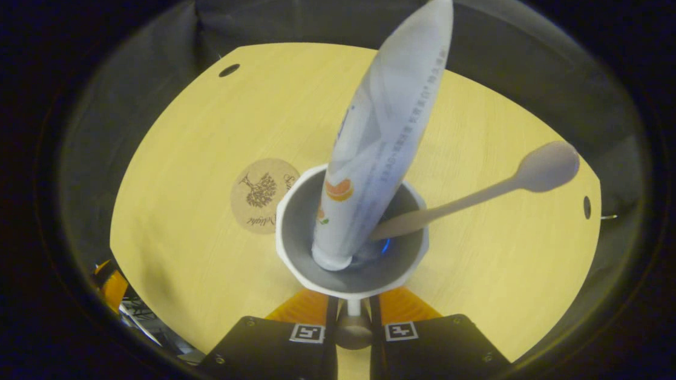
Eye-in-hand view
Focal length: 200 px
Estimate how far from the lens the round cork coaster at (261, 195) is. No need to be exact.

22 centimeters or so.

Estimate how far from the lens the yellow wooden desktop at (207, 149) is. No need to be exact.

26 centimeters or so.

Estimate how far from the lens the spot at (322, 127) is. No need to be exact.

24 centimeters or so.

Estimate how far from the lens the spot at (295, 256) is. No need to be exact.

11 centimeters or so.

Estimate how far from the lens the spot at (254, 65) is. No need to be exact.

34 centimeters or so.

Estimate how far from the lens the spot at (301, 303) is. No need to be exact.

9 centimeters or so.

